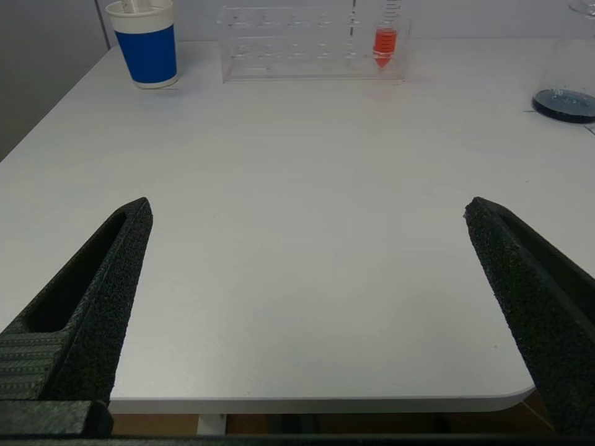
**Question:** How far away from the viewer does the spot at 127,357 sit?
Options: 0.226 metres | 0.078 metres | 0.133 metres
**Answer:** 0.226 metres

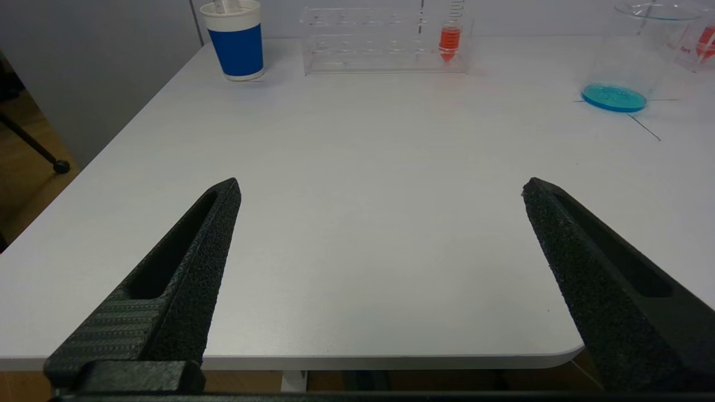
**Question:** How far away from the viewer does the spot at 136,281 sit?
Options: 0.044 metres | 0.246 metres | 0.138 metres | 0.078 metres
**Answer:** 0.078 metres

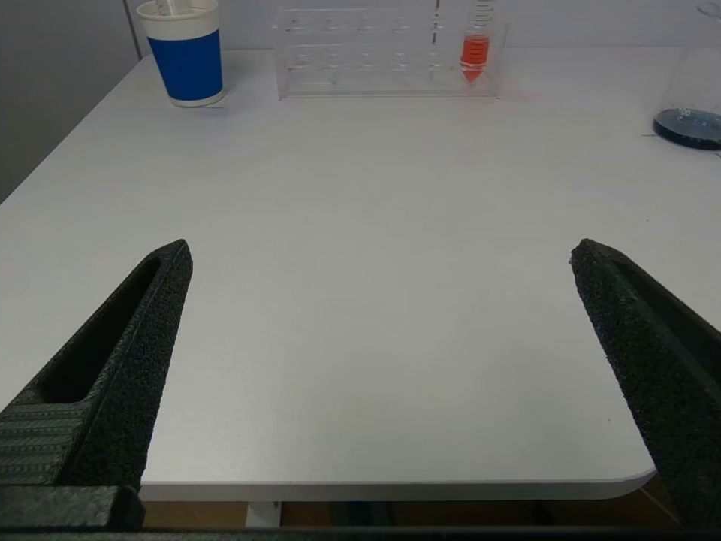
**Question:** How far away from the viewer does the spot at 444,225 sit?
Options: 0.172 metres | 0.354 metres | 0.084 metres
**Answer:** 0.354 metres

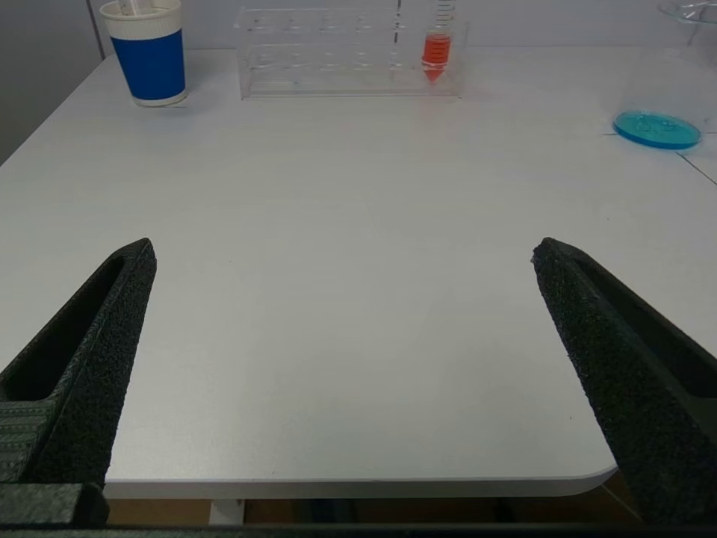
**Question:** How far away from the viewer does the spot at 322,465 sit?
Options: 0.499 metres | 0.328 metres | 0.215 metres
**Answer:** 0.215 metres

